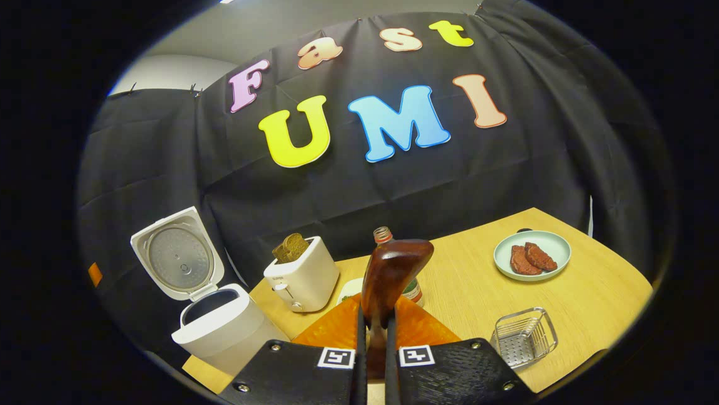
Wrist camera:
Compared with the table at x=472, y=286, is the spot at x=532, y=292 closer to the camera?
yes
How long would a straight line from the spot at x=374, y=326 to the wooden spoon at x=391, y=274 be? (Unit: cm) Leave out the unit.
4.9
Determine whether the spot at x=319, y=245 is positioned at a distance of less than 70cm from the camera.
yes
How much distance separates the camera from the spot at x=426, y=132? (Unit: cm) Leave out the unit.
68.5
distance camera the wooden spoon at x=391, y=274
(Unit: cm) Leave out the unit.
8.8
